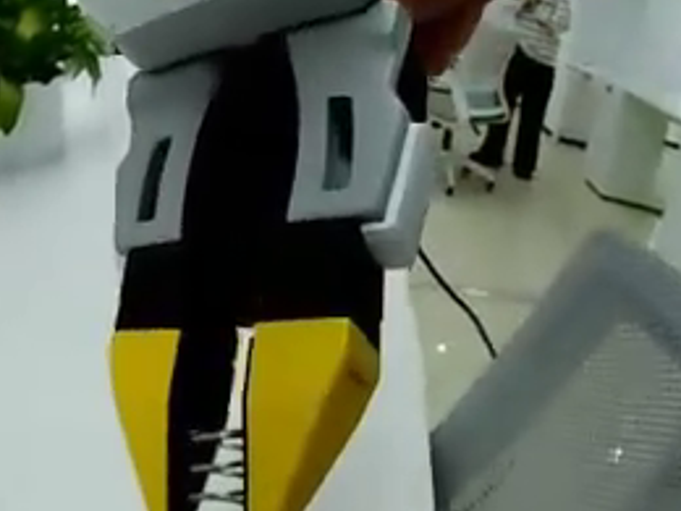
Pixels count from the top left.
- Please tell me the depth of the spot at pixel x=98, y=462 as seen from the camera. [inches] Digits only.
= 10.8
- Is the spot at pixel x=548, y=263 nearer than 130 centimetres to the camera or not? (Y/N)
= N
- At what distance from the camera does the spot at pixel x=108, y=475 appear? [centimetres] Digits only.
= 26.7
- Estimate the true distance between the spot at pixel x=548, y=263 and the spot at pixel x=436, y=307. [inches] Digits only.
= 31.4
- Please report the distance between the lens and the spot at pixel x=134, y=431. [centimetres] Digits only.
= 10.9
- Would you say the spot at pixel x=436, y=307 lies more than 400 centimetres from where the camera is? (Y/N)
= N
